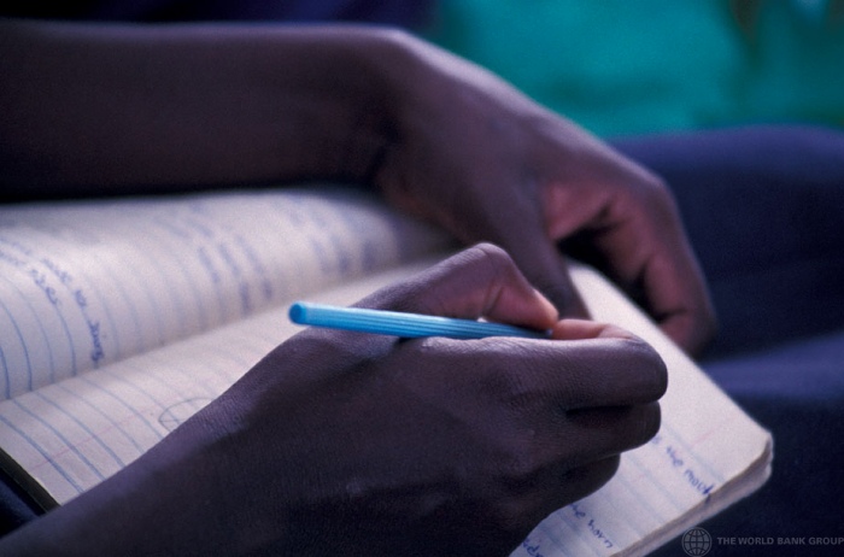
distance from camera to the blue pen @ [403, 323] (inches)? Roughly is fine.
17
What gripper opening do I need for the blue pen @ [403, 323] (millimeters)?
8
